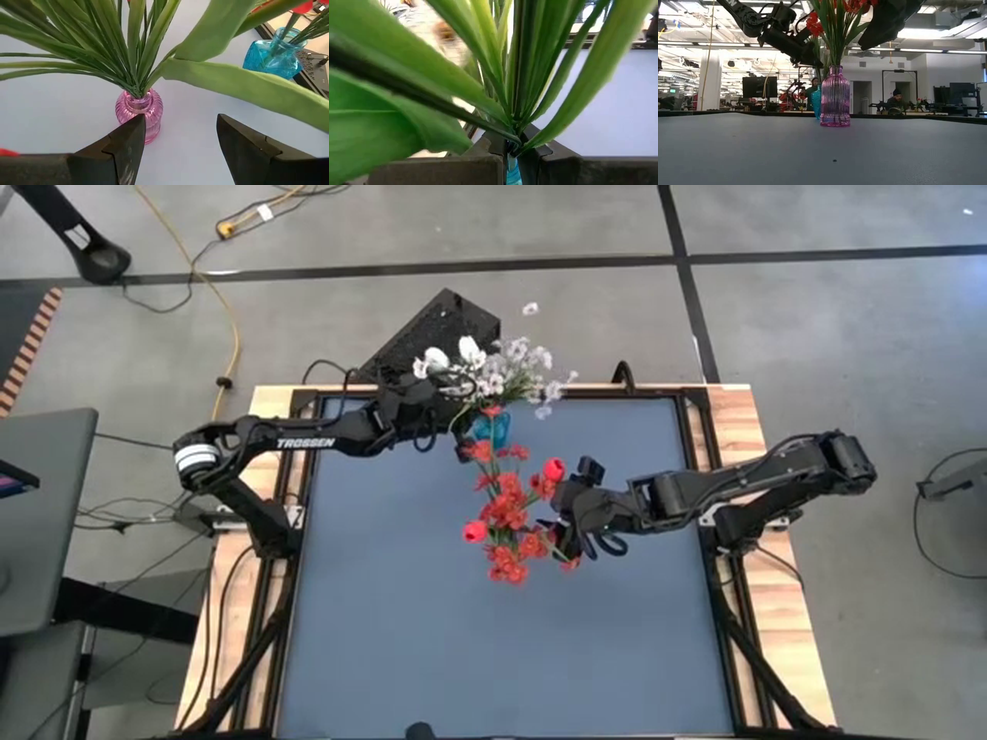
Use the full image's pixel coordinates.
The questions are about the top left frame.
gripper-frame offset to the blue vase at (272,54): 16.5 centimeters right, then 1.9 centimeters up, then 18.5 centimeters forward
